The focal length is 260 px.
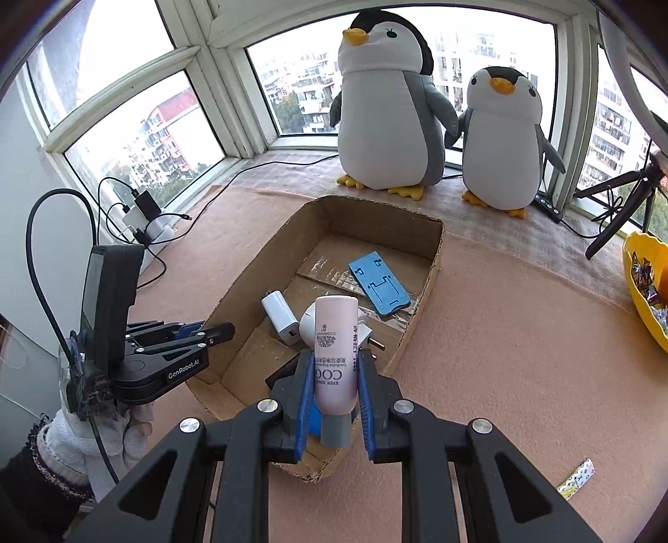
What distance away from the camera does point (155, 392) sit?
127 millimetres

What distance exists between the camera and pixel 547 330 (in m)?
0.205

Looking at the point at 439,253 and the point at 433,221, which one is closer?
the point at 439,253

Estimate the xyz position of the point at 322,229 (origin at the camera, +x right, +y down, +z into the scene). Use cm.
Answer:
(-1.7, -8.1, 33.3)

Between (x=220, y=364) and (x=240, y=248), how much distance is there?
7.77 inches

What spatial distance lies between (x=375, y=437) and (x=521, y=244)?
0.329 metres

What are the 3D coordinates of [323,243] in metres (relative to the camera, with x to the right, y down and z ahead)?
(-0.016, -0.061, 0.333)

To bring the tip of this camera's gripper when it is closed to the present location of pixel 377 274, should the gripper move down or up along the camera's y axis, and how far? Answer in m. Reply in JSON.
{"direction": "up", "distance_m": 0.054}

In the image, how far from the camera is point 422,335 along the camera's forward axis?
24.2 cm

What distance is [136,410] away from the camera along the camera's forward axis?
4.98 inches

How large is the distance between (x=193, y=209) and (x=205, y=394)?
1.555 feet

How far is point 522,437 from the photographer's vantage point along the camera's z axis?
157mm

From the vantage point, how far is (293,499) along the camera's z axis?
174mm

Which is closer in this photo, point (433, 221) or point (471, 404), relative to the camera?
point (471, 404)

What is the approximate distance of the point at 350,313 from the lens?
0.122m

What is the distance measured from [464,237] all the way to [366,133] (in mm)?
202

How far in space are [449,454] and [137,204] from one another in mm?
611

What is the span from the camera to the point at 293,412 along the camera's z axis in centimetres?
7.8

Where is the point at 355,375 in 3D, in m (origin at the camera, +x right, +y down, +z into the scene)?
(0.010, 0.039, 0.115)

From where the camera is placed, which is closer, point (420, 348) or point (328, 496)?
point (328, 496)

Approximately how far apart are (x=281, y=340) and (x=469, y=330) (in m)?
0.196

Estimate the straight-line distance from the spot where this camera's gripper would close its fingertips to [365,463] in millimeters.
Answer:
127

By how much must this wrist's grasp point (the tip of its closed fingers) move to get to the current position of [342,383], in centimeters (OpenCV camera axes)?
(0.2, 0.5, -1.8)

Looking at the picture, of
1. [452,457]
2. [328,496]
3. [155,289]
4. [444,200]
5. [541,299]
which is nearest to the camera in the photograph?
[452,457]

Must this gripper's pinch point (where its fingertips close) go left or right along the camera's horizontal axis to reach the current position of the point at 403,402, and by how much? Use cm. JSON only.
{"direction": "right", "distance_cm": 2.2}

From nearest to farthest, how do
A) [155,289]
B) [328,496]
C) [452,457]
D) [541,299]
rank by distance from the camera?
[452,457] < [328,496] < [541,299] < [155,289]

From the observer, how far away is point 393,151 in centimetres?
32.3
